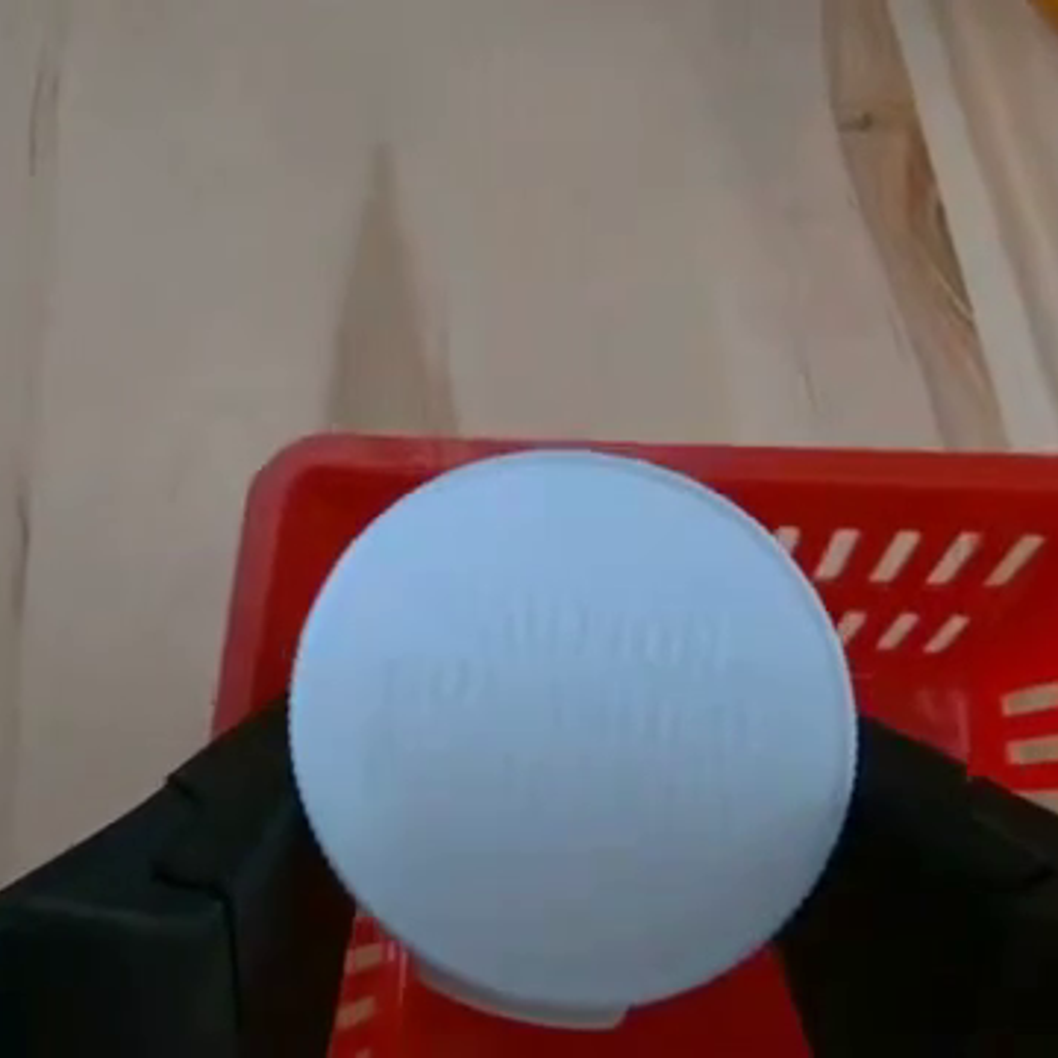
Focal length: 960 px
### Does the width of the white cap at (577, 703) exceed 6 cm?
no

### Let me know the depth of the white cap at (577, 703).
approx. 7.5 cm

